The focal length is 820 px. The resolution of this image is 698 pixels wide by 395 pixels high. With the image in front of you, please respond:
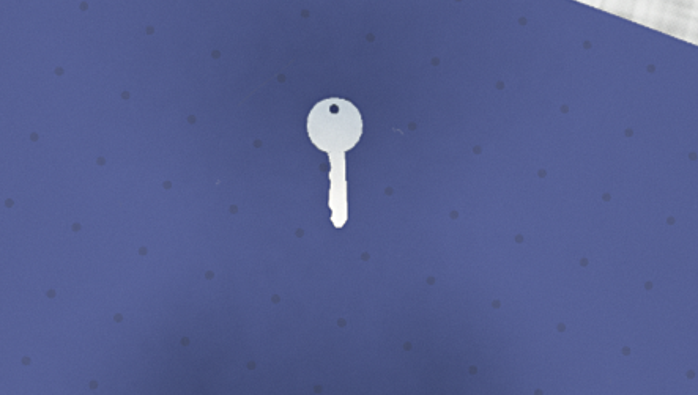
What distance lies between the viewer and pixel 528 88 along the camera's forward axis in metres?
0.321

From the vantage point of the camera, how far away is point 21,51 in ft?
1.009

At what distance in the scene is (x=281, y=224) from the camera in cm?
31.1

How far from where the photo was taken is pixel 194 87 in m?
0.312

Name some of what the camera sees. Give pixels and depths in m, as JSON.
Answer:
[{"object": "key", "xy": [336, 143], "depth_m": 0.311}]
